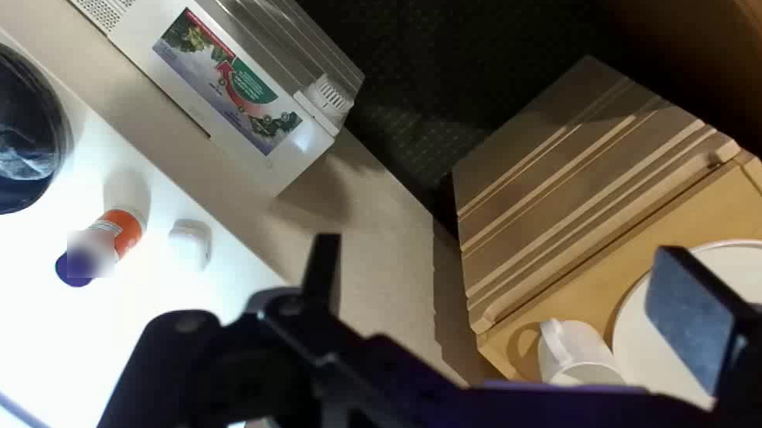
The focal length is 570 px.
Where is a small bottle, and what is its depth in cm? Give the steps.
Pixel: (101, 246)
Edge pixels: (86, 230), (115, 263)
Apparent size = sqrt((115 - 86)^2 + (263 - 230)^2) = 44 px
True size ≈ 4.3 cm
Distance = focal length * true size / apparent size = 570 * 4.3 / 44 = 55.7 cm
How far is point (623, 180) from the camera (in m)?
0.766
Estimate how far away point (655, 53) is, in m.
1.096
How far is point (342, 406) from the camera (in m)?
0.093
